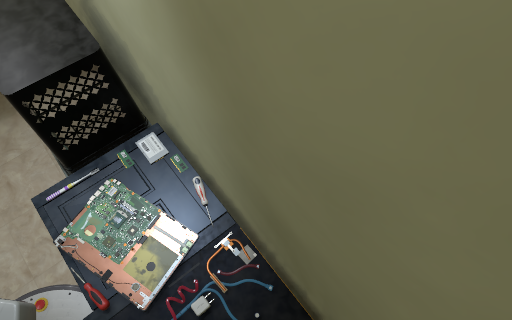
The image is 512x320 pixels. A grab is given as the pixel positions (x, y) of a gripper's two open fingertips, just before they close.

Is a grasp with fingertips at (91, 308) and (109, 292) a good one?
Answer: Yes

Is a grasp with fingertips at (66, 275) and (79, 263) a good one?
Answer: No

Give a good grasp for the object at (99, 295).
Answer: [[82, 293], [95, 281]]

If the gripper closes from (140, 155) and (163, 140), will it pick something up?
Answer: Yes

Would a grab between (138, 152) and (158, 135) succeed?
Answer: Yes

